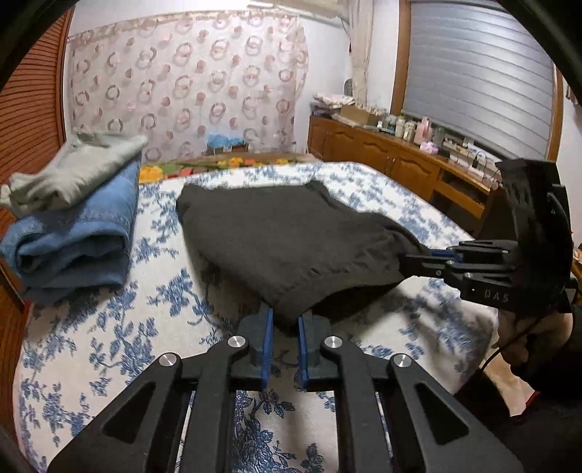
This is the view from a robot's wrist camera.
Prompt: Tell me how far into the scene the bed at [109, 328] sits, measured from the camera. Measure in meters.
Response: roughly 0.139 m

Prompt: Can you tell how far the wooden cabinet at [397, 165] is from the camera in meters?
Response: roughly 1.336 m

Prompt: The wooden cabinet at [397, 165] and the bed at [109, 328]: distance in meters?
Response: roughly 1.629 m

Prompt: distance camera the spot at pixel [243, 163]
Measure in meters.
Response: roughly 1.225 m

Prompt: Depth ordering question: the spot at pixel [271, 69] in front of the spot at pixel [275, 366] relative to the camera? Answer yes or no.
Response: no

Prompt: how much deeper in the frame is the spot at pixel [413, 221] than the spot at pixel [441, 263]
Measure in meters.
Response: roughly 0.181 m

